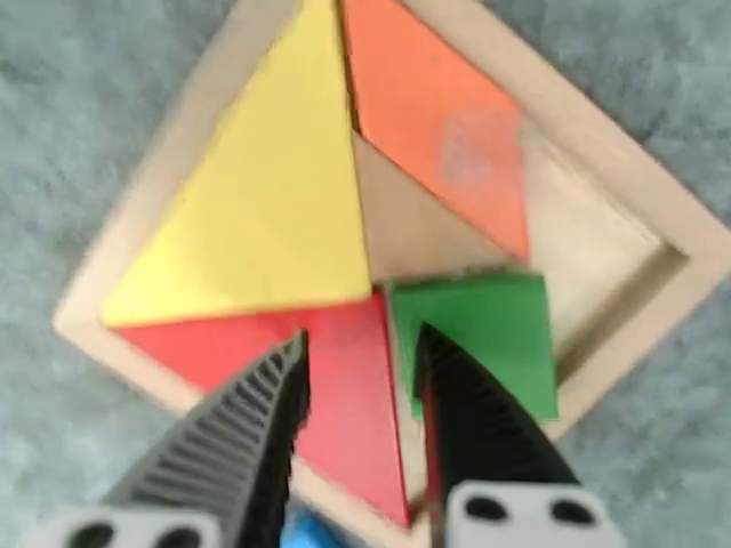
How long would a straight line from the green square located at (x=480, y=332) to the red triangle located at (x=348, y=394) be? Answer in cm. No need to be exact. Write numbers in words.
four centimetres
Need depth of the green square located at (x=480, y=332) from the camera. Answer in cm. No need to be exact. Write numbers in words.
twelve centimetres
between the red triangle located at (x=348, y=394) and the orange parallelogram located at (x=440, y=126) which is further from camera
the red triangle
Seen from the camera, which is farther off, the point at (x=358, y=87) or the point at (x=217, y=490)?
the point at (x=358, y=87)
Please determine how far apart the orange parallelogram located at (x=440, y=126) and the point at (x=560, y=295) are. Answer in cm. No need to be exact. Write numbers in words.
five centimetres
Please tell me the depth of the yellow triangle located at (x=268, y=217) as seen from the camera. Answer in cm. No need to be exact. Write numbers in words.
twelve centimetres
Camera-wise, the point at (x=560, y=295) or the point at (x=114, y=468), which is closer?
the point at (x=560, y=295)
